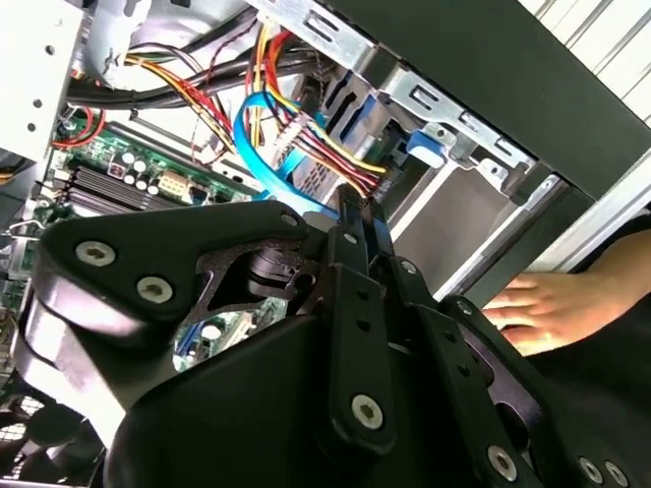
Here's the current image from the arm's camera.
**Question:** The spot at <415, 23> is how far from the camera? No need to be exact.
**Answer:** Its depth is about 135 mm.

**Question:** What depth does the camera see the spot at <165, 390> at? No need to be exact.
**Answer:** Its depth is about 61 mm.

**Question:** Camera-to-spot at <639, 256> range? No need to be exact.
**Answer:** 440 mm, roughly.

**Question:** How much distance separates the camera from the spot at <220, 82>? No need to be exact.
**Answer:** The depth is 237 mm.

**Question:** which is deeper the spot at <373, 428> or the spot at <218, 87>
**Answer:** The spot at <218, 87>, by depth.

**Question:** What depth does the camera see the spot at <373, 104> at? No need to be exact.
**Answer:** 202 mm.

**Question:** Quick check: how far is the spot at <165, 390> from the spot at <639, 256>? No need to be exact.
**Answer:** About 533 mm apart.

